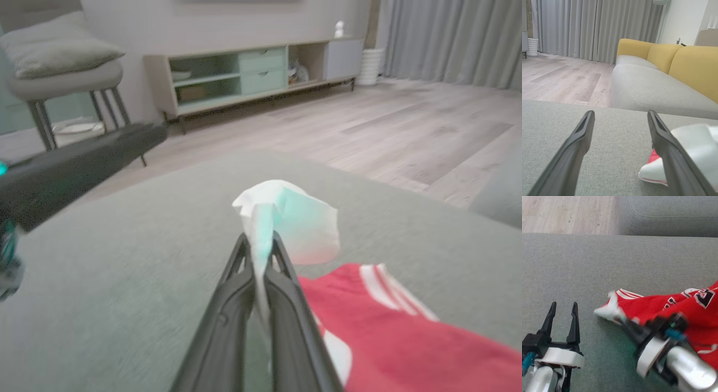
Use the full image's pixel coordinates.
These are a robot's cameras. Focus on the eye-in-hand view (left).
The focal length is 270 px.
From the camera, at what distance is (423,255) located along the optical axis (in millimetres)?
247

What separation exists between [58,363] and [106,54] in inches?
56.38

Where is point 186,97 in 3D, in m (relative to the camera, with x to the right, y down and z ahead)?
(-0.564, -0.750, 2.099)

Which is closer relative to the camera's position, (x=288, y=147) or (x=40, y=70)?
(x=40, y=70)

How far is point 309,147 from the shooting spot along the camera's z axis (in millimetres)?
1559

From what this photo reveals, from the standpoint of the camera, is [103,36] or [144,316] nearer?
[144,316]

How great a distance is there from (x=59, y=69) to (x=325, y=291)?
1.479 metres

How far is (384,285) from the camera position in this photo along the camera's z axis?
0.626ft

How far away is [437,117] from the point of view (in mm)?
1923

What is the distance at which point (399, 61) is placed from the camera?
11.118 feet

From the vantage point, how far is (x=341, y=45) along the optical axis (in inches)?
97.90

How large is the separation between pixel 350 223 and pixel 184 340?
20.9 centimetres

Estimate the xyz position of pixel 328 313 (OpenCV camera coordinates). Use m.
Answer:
(0.046, 0.081, 0.178)

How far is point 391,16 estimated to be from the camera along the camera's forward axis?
3302mm

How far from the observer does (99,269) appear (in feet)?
0.913

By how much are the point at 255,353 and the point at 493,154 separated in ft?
5.418

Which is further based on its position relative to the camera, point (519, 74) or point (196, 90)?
point (519, 74)
